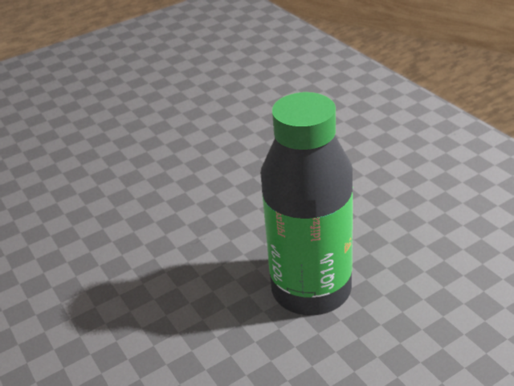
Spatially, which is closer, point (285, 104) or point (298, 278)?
point (285, 104)

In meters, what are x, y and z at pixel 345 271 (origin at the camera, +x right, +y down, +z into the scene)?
(0.048, 0.042, 0.379)

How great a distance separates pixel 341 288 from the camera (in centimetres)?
38.3

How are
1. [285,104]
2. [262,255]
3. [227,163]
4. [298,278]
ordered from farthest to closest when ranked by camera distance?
[227,163] > [262,255] > [298,278] > [285,104]

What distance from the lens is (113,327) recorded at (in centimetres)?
39.2

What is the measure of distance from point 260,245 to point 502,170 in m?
0.18

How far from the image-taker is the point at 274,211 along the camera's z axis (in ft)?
1.15

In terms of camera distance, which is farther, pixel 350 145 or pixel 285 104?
pixel 350 145

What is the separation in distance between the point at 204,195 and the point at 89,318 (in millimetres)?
121

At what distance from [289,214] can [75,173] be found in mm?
224

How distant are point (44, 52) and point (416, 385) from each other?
0.48 meters

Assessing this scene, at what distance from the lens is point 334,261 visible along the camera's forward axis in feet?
1.20

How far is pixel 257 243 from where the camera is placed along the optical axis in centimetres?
43.7

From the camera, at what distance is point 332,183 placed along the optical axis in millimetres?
336

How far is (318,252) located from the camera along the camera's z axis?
1.172 ft

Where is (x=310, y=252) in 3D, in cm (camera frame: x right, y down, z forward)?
(2.7, 3.0, 35.7)

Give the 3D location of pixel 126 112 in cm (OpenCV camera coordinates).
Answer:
(-10.6, -6.5, 56.9)

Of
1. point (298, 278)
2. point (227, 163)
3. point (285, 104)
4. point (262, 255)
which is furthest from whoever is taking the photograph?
point (227, 163)

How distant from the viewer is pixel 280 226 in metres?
0.35

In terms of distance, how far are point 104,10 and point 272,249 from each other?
2.83 m

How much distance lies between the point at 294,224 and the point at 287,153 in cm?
3.8

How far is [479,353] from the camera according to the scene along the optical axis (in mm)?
359

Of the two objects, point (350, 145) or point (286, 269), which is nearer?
point (286, 269)
